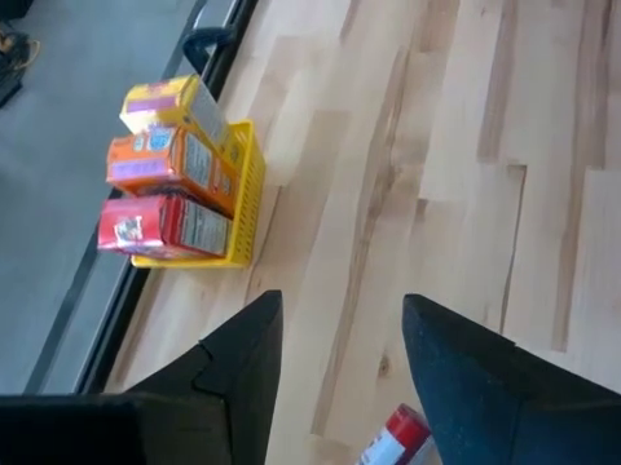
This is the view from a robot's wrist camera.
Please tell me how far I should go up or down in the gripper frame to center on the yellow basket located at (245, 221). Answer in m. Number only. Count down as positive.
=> 0.069
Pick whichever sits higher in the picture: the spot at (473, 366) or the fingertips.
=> the fingertips
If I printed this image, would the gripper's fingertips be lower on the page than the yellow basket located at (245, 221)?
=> yes
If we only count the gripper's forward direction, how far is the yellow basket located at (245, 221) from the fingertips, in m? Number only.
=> 0.290
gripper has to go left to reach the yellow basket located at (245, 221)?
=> yes
